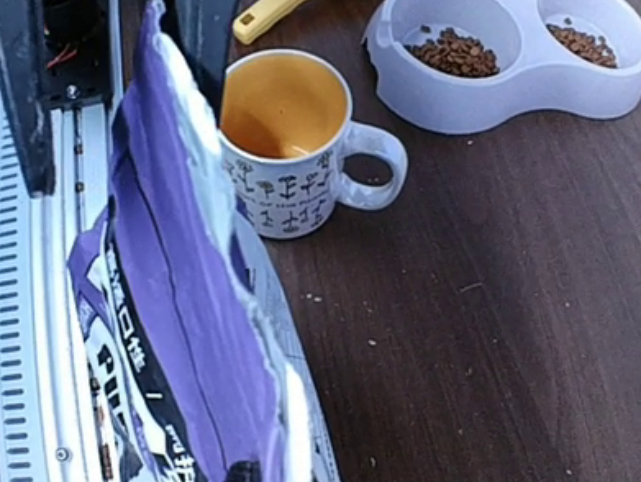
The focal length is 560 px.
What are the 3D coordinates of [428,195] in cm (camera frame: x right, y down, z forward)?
(8.8, -3.6, 44.6)

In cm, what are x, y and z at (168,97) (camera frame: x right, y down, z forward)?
(-2.9, -2.7, 10.2)

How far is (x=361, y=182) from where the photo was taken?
1.489 ft

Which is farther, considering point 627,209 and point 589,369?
point 627,209

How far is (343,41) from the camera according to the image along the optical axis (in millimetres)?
506

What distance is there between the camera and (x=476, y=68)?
483 mm

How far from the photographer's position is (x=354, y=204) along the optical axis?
41.0cm

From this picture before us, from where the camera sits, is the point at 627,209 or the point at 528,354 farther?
the point at 627,209

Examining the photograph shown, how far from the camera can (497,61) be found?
1.617ft

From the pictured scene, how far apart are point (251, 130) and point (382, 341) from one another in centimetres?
17.7

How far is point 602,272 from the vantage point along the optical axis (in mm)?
428

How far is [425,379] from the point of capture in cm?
38.8

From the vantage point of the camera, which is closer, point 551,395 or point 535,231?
point 551,395

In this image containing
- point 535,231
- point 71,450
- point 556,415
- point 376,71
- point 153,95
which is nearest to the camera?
point 153,95

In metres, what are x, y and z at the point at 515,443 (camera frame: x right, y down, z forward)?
(0.143, 0.148, 0.372)

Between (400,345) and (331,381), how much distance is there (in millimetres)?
56

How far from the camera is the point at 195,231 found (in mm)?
100

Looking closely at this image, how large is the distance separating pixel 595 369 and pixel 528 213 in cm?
14.0

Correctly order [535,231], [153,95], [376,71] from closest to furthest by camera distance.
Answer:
[153,95]
[535,231]
[376,71]

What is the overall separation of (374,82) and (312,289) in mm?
202

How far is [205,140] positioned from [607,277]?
16.81 inches

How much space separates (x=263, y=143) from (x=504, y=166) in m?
0.212

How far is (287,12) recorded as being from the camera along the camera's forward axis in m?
0.517
